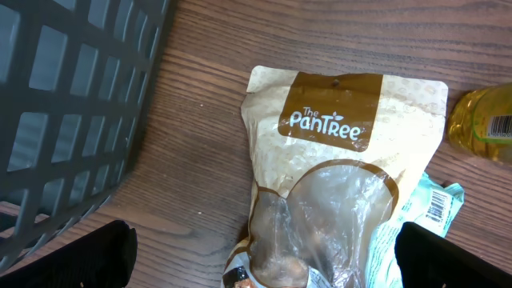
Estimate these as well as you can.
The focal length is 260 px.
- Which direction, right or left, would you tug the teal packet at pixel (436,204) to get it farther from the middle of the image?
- right
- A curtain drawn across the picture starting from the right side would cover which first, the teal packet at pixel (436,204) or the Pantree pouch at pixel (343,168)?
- the teal packet
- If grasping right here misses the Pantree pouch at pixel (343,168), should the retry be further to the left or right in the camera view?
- right
